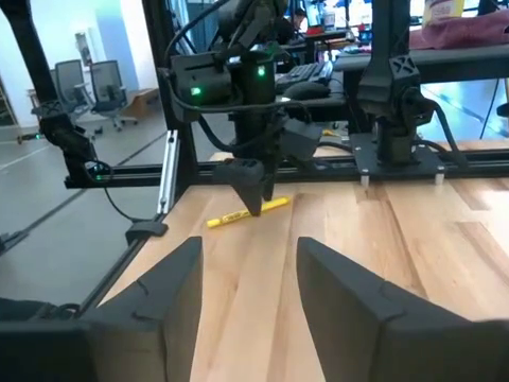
What's the lateral misalignment of the yellow marker at (280, 202) relative to the jaws (mm)?
right 81
From where this photo was taken, how far away is the yellow marker at (280, 202) (mm)? Just the number.
525
